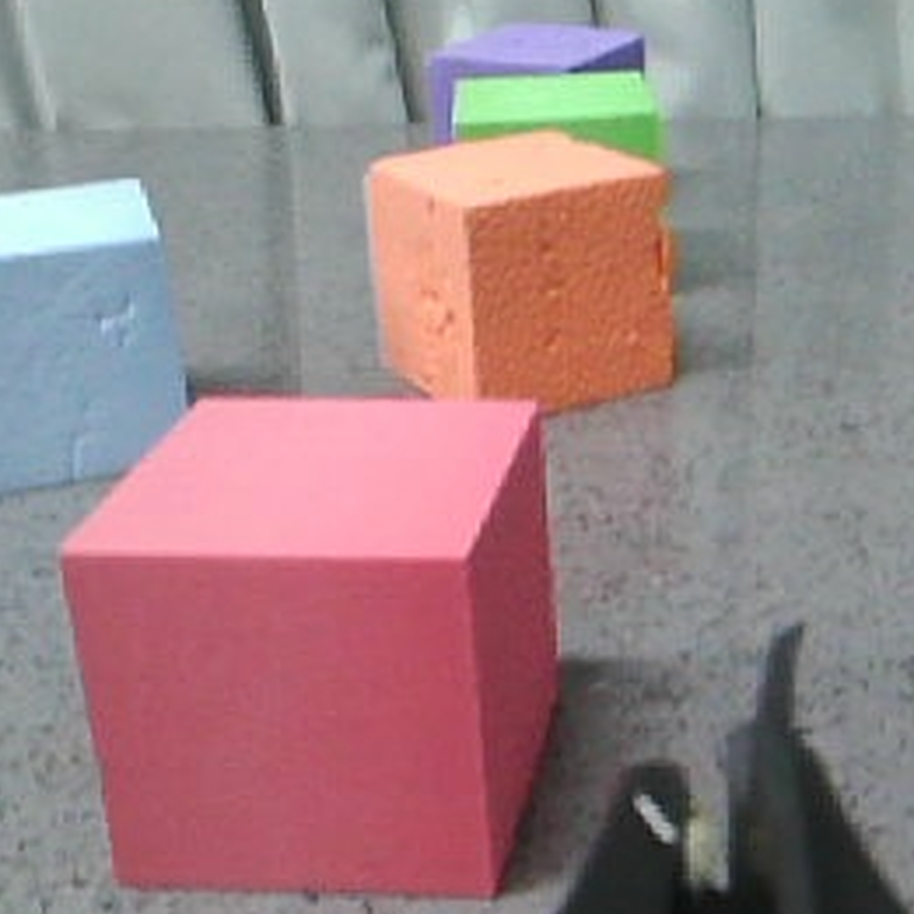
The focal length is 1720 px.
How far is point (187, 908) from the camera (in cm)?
27.2
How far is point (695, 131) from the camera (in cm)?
74.8
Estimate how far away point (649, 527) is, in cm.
39.1
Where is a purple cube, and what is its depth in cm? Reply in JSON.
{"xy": [534, 47], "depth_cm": 62.1}
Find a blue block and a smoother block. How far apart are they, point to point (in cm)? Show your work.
Blue block: pixel (36, 292), depth: about 40.8 cm
Smoother block: pixel (516, 246), depth: about 43.3 cm
Gap across the image: about 11.1 cm
Depth gap = 43.3 - 40.8 = 2.5 cm
Straight-line distance = sqrt(gap across the image^2 + depth gap^2) = sqrt(11.1^2 + 2.5^2) = 11.4 cm
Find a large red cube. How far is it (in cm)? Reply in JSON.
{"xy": [306, 590], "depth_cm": 25.3}
